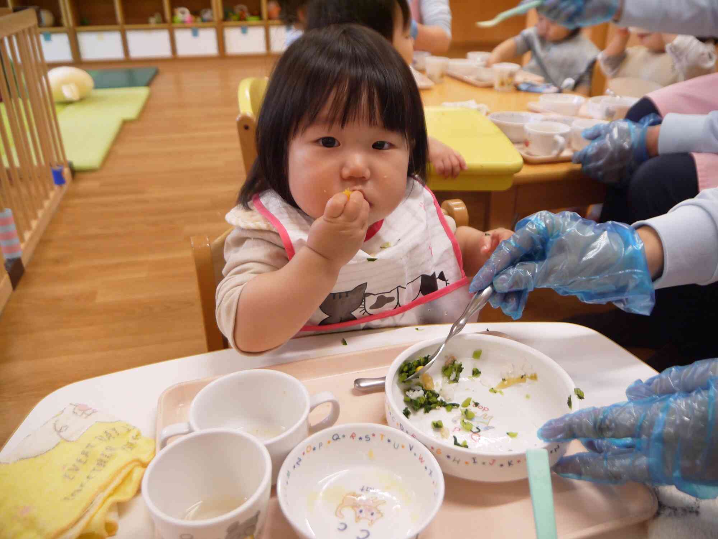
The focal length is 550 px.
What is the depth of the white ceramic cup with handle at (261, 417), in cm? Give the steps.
Endpoints: (158, 444), (339, 403)
Real span ~ 19.3 cm
Span in the image = sqrt((339 - 158)**2 + (444 - 403)**2) = 186 px
Depth = focal length * real span / span in the image = 550 * 19.3 / 186 = 57.1 cm
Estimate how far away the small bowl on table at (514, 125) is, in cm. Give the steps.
Endpoints: (488, 116), (540, 116)
Real span ~ 14.1 cm
Span in the image = 540 - 488 = 52 px
Depth = focal length * real span / span in the image = 550 * 14.1 / 52 = 149.1 cm
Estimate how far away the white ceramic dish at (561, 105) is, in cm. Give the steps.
Endpoints: (537, 101), (581, 106)
Real span ~ 13.8 cm
Span in the image = sqrt((581 - 537)**2 + (106 - 101)**2) = 44 px
Depth = focal length * real span / span in the image = 550 * 13.8 / 44 = 172.5 cm
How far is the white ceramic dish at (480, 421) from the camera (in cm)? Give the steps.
Endpoints: (384, 401), (579, 401)
Real span ~ 21.4 cm
Span in the image = 579 - 384 = 195 px
Depth = focal length * real span / span in the image = 550 * 21.4 / 195 = 60.4 cm
